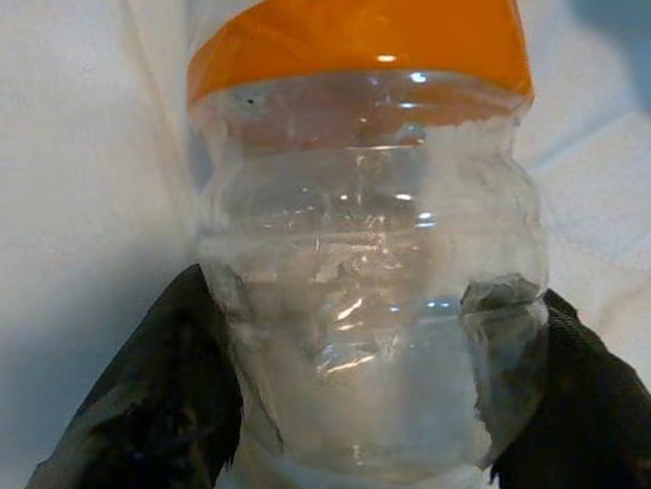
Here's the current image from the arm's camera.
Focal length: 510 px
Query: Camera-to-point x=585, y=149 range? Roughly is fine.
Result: 13 centimetres
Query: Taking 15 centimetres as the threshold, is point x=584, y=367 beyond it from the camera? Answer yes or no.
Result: no
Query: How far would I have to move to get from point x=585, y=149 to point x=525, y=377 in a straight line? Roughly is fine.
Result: 8 centimetres
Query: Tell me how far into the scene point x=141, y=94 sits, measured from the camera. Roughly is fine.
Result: 9 centimetres
